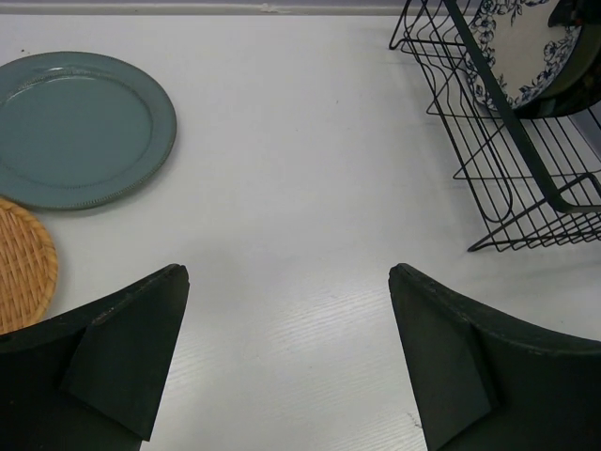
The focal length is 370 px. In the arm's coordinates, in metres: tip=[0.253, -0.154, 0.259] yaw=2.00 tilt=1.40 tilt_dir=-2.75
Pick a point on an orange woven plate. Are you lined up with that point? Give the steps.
Orange woven plate: pixel (28, 254)
Spot straight below the gripper: (240, 365)
Error right in the image ≈ -0.206 m
Error up in the image ≈ 0.090 m
Image right, in the arm's axes = (cos(yaw), sin(yaw)) = (cos(2.00), sin(2.00)) = (-0.416, 0.909)
Image up, in the arm's axes = (-sin(yaw), cos(yaw)) = (-0.909, -0.416)
Move = error right * image right + error up * image up = -0.206 * (-0.416, 0.909) + 0.090 * (-0.909, -0.416) = (0.004, -0.225) m
Target = tip + move = (0.253, -0.154) + (0.004, -0.225) = (0.257, -0.379) m
Distance to move = sqrt(0.004^2 + (-0.225)^2) = 0.225 m
Lined up (within 0.02 m)? 0.225 >= 0.02, so no
